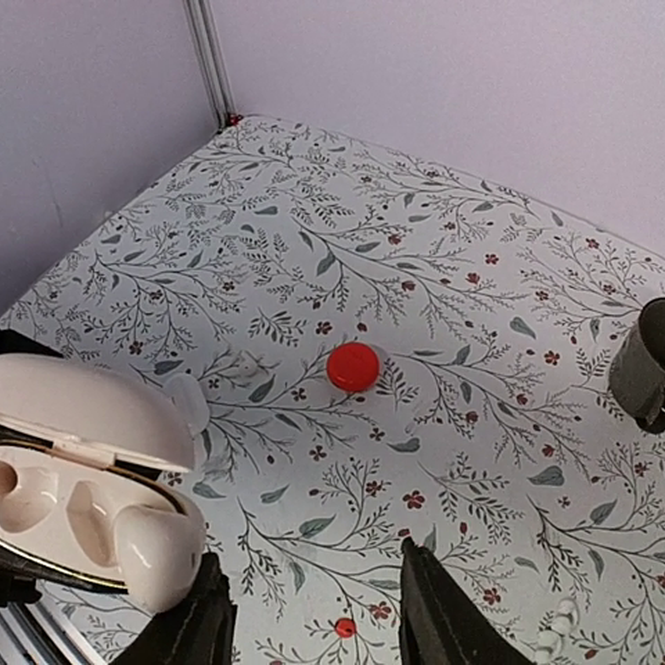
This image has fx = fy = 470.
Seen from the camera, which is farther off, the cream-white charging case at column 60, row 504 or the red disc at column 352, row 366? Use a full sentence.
Comparing how far the cream-white charging case at column 60, row 504 and the red disc at column 352, row 366 are from the camera, the farther is the red disc.
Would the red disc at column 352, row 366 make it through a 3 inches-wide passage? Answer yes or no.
Yes
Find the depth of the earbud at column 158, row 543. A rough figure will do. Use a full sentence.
From where the picture was taken, the earbud at column 158, row 543 is about 7 centimeters away.
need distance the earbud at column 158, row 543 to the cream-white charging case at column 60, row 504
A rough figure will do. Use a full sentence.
The earbud at column 158, row 543 and the cream-white charging case at column 60, row 504 sit about 3 centimeters from each other.
